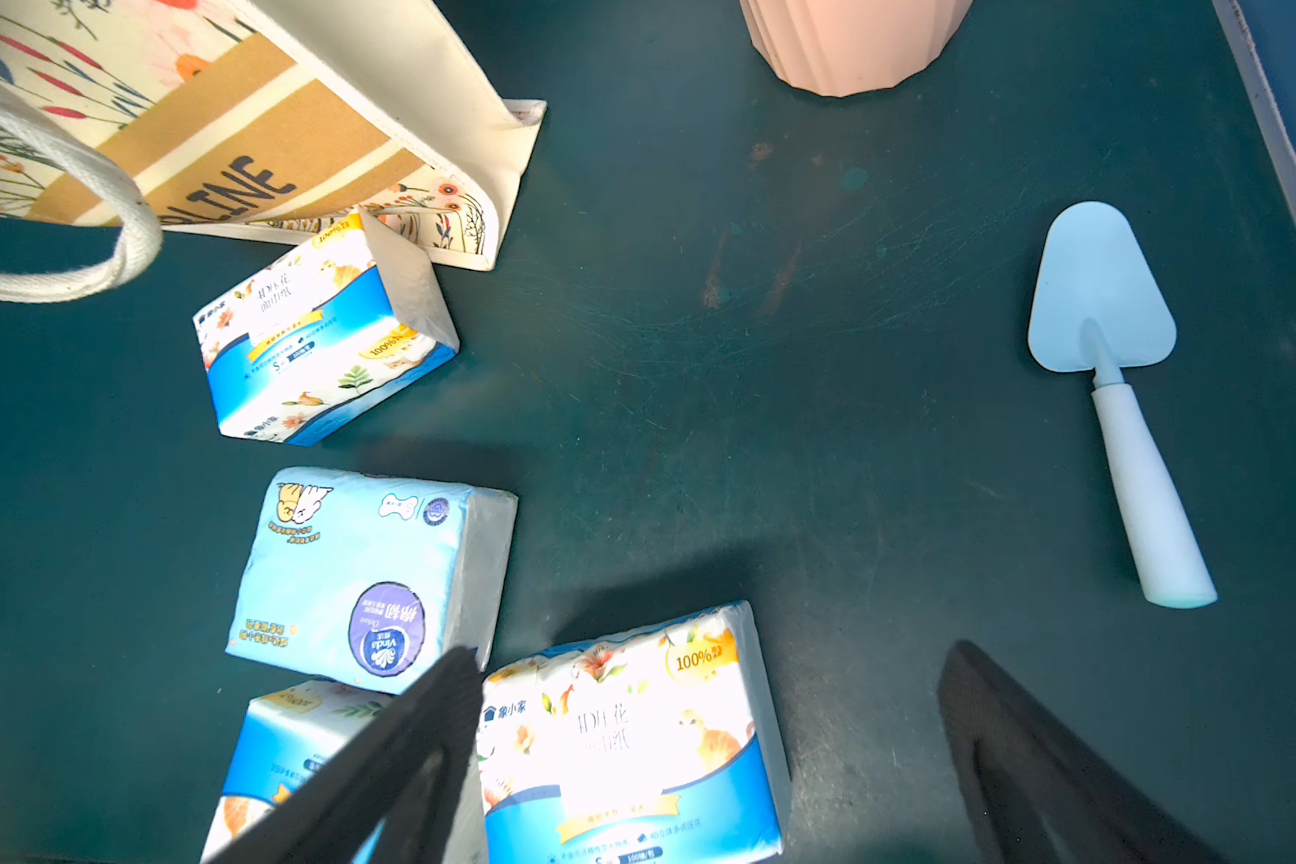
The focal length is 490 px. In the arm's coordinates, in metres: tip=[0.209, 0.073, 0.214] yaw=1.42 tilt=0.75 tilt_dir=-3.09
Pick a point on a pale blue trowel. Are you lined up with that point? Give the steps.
Pale blue trowel: pixel (1116, 380)
Going straight down, the gripper lands at: (765, 591)
Error right in the picture ~ 0.195 m
Error up in the picture ~ 0.108 m
Picture right, in the arm's axes = (cos(yaw), sin(yaw)) = (cos(1.42), sin(1.42)) = (0.150, 0.989)
Picture up, in the arm's axes = (-sin(yaw), cos(yaw)) = (-0.989, 0.150)
Move = error right * picture right + error up * picture up = 0.195 * (0.150, 0.989) + 0.108 * (-0.989, 0.150) = (-0.078, 0.209) m
Goal = tip + move = (0.209, 0.073) + (-0.078, 0.209) = (0.131, 0.282) m
Distance to move = sqrt((-0.078)**2 + 0.209**2) = 0.223 m
Lined up (within 0.02 m)? 0.223 >= 0.02, so no
